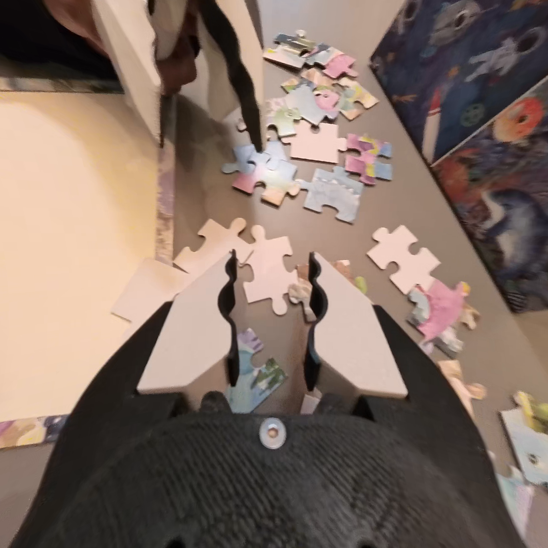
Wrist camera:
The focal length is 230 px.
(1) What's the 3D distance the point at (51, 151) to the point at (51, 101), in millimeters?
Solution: around 56 millimeters
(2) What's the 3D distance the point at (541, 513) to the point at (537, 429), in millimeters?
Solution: around 50 millimeters
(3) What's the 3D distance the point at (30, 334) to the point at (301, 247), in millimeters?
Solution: around 204 millimeters
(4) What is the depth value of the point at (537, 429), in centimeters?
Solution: around 17 centimeters
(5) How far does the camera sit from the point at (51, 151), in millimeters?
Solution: around 196 millimeters
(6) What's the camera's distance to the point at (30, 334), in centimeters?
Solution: around 16 centimeters
